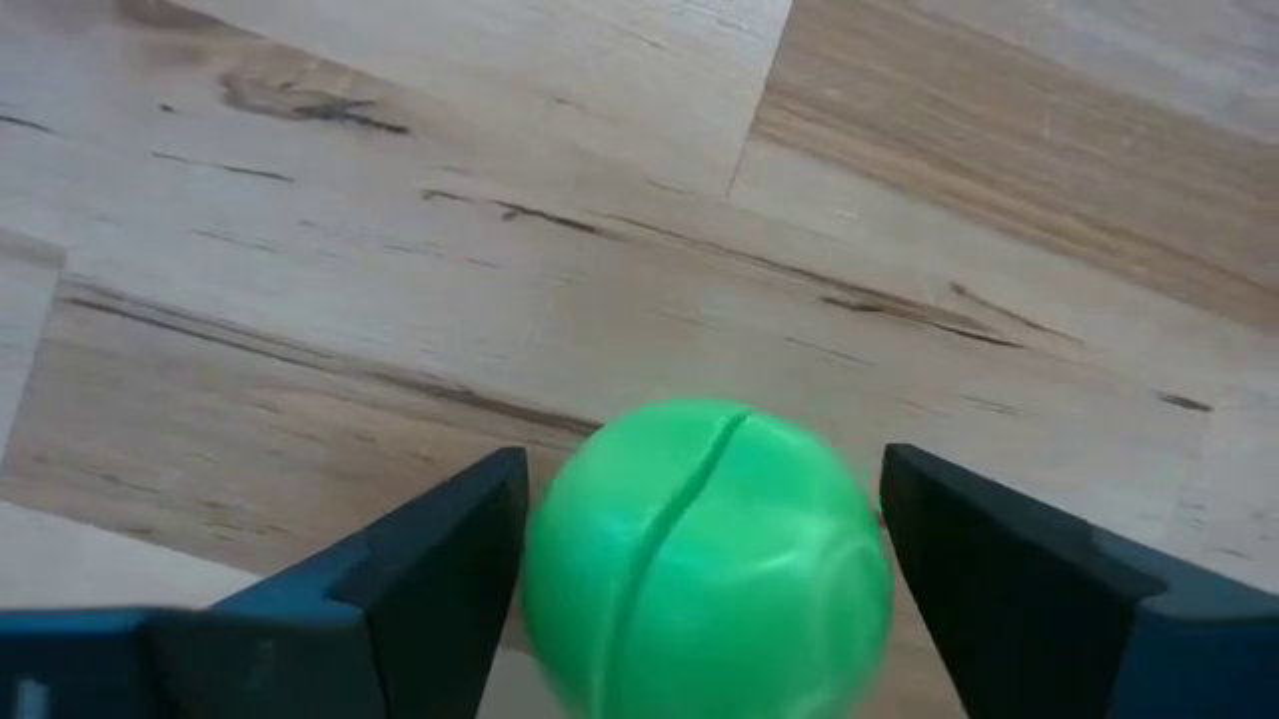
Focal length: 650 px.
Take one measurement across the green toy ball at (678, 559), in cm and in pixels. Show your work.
Physical size ≈ 5.1 cm
Endpoints: (526, 559), (886, 559)
Apparent size = 886 - 526 = 360 px
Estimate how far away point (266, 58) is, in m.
0.11
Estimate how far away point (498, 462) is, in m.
0.10
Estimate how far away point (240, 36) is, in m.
0.11
